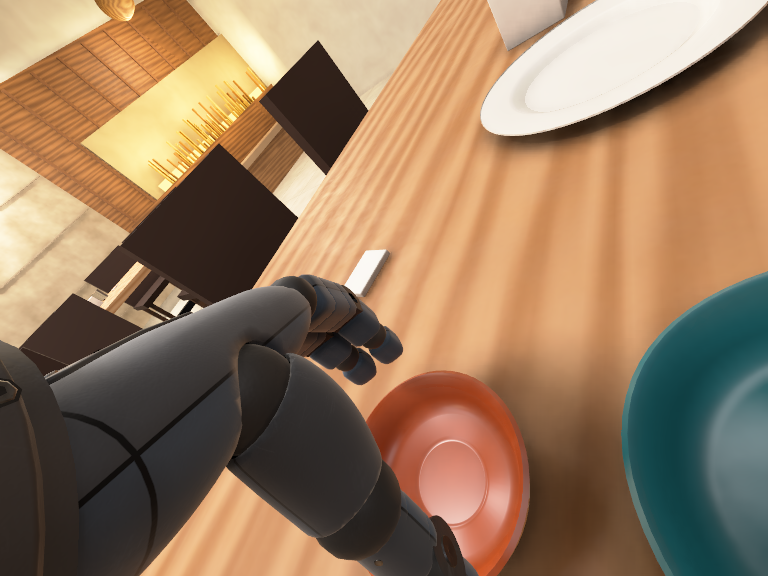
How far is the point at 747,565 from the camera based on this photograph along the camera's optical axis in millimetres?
101

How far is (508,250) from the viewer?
0.852ft

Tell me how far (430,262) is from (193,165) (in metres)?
5.127

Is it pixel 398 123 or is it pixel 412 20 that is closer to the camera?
pixel 398 123

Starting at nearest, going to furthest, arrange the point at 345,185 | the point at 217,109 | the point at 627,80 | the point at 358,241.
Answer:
the point at 627,80 → the point at 358,241 → the point at 345,185 → the point at 217,109

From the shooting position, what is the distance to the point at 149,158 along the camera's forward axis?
4256 millimetres

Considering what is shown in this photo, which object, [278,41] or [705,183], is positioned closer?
[705,183]

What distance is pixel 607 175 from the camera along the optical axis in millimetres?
243

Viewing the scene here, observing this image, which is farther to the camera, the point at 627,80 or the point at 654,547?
the point at 627,80

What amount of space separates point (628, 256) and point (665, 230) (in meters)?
0.024

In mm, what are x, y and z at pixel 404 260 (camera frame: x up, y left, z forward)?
(28, -21, 341)

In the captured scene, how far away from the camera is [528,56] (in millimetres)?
409

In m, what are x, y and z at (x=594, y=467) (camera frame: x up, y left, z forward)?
(-0.081, -0.095, 0.149)

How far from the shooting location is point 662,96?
25.6cm

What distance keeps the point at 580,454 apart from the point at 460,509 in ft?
0.209

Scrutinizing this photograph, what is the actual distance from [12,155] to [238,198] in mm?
4256

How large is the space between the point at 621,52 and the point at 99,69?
5.733m

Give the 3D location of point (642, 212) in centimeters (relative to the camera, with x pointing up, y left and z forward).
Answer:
(4.8, -16.3, 20.8)

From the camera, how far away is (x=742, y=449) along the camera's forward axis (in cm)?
11.7

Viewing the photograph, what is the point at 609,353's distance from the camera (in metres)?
0.172

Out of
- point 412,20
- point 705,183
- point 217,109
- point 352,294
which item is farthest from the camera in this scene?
point 217,109

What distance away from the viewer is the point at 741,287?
117mm

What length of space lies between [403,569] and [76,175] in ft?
17.220
